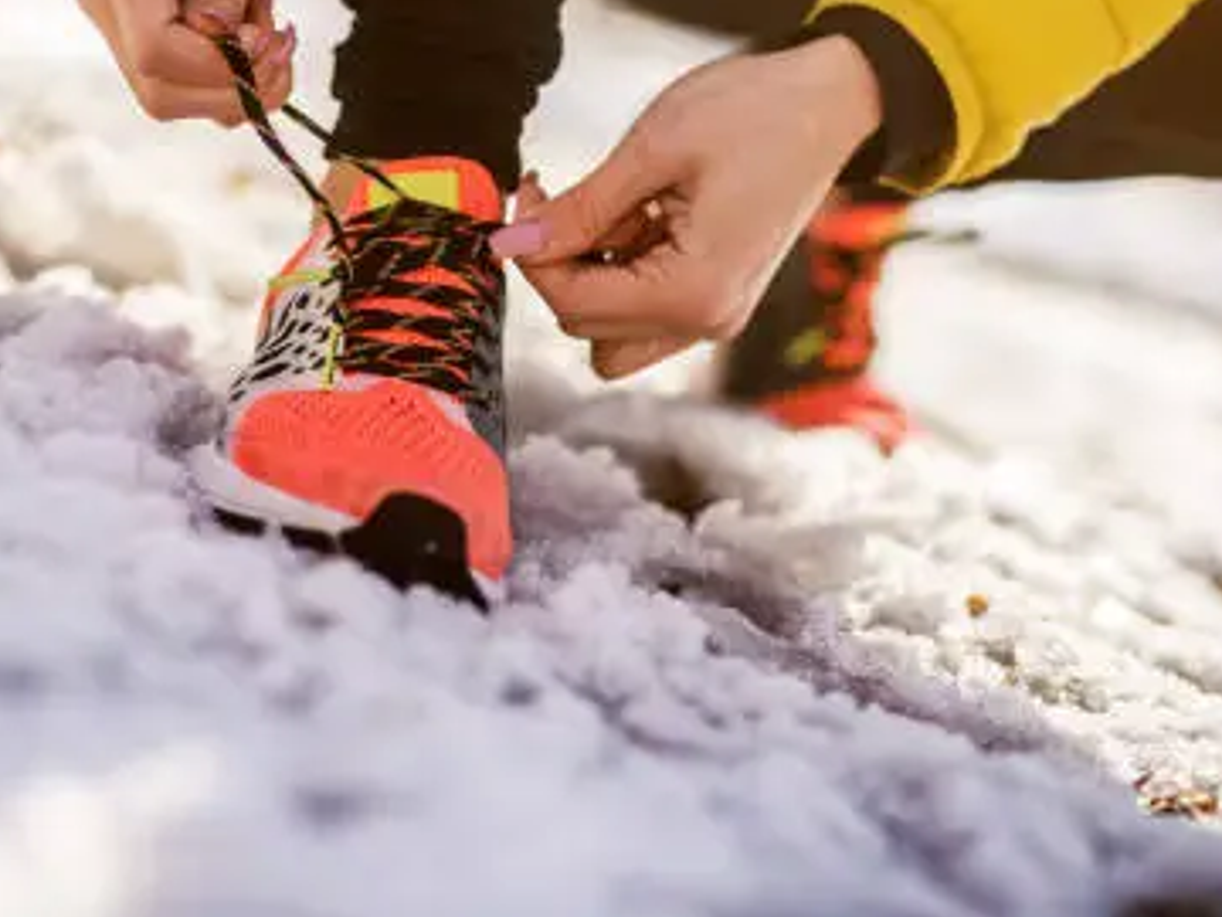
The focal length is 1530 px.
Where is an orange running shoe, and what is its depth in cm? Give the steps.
Location: (381, 388)
Edge pixels: (361, 562), (415, 157)
Span in the image = √((415 - 361)² + (562 - 157)²) = 409 px
Actual span ≈ 14.5 cm
Distance from the camera = focal length · actual span / span in the image = 1530 · 14.5 / 409 = 54.2 cm
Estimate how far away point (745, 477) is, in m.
0.746
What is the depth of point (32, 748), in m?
0.372
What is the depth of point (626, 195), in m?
0.516
